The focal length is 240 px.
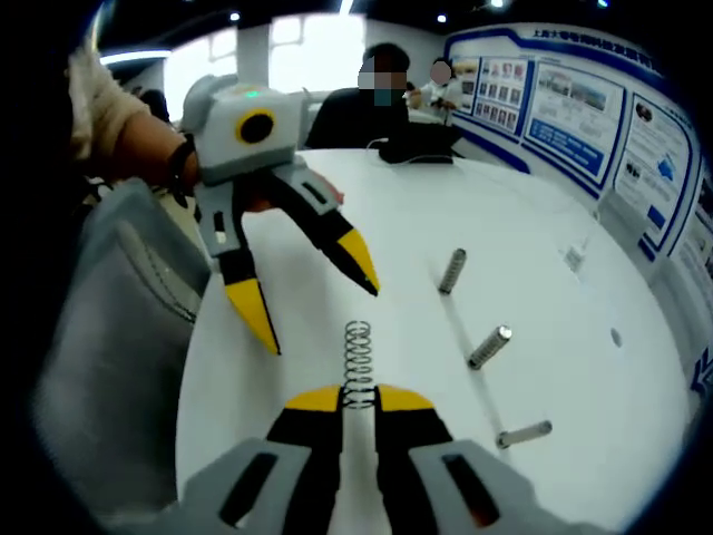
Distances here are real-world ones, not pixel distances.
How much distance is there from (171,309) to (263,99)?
0.30 m

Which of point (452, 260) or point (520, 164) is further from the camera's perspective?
point (520, 164)

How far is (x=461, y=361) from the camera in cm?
19.2

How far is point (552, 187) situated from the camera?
0.68 meters

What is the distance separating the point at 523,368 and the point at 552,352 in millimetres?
57

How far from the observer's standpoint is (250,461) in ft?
0.15

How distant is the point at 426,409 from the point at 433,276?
0.679 feet

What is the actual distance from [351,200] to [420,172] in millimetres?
239

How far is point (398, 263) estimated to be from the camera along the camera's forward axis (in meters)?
0.28

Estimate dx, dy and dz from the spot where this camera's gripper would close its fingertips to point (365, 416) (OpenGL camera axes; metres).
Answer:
(0.000, -0.046, -0.032)

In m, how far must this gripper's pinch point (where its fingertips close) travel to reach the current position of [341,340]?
0.08

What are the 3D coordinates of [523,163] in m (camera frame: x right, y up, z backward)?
(1.888, 1.307, -1.994)

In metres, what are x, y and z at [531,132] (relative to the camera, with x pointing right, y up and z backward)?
(1.892, 1.586, -1.680)

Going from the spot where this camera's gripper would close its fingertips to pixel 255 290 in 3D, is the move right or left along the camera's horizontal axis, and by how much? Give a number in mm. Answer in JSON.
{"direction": "left", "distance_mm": 66}

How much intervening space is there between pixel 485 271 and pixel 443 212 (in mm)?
145

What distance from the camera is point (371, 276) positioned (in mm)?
161

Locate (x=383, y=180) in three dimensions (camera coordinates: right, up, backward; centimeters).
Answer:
(4.9, 20.0, -45.8)

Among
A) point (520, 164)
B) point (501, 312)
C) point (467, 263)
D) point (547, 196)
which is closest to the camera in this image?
point (501, 312)

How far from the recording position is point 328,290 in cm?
24.4

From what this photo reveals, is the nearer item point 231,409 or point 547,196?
point 231,409

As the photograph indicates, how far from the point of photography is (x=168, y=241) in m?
0.20

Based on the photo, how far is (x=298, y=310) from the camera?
0.732 ft

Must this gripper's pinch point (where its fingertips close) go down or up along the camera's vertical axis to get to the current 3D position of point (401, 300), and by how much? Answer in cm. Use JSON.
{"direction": "up", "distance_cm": 3.6}

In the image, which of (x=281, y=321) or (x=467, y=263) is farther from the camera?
(x=467, y=263)

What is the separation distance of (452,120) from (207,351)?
176.74 inches

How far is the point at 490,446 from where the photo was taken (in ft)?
0.44

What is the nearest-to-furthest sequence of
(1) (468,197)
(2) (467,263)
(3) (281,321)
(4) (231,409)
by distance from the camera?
(4) (231,409) < (3) (281,321) < (2) (467,263) < (1) (468,197)
